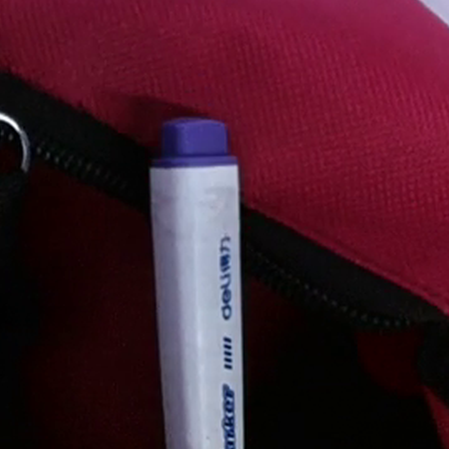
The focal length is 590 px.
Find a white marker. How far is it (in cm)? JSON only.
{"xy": [195, 170], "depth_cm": 8.0}
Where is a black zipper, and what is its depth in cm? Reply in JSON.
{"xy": [70, 140], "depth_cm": 8.8}
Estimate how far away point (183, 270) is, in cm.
8.2
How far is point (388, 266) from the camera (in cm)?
8.4
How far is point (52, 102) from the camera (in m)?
0.088
